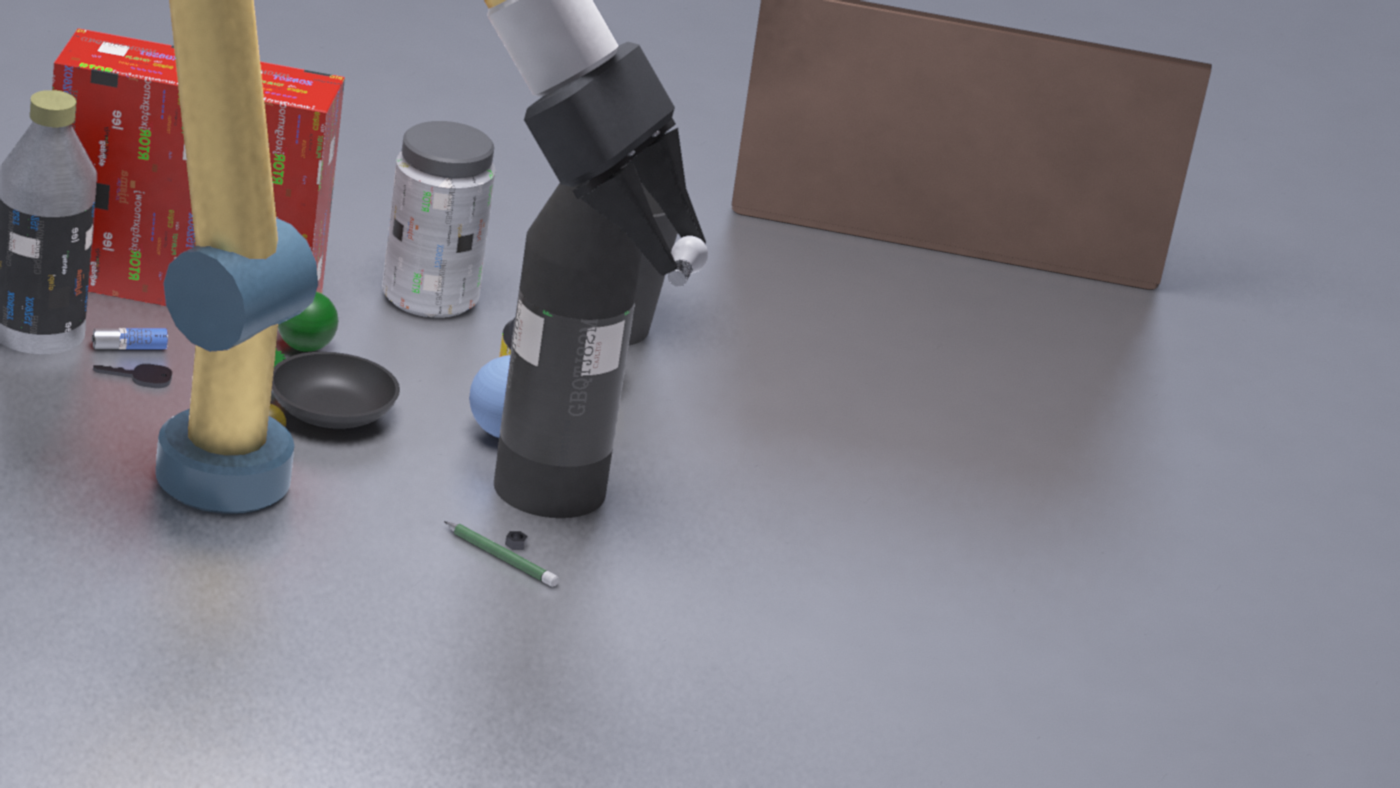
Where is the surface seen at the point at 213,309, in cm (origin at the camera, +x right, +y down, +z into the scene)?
(-30.7, -5.3, 251.0)

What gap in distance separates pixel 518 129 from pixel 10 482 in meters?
0.696

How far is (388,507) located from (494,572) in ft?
0.321

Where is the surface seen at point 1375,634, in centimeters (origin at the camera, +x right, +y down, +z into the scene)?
(44.9, 16.0, 264.6)

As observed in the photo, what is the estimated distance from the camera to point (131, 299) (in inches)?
110.58

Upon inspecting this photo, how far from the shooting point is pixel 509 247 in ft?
9.715

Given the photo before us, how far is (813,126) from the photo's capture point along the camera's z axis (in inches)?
117.93

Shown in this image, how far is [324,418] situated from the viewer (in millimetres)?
2663

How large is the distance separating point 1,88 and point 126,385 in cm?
46.3

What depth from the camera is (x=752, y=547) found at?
103.61 inches

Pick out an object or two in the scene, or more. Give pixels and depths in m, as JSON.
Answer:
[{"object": "ball", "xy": [311, 325], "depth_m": 2.753}, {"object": "laptop", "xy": [967, 138], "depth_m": 2.980}]

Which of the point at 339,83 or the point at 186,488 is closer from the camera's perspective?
the point at 186,488

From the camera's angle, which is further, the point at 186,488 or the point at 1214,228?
the point at 1214,228

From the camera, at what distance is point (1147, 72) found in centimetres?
291.6

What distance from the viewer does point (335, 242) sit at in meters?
2.929

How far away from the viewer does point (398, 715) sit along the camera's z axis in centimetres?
240.2

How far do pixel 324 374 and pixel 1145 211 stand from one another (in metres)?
0.661

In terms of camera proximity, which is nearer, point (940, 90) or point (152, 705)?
point (152, 705)
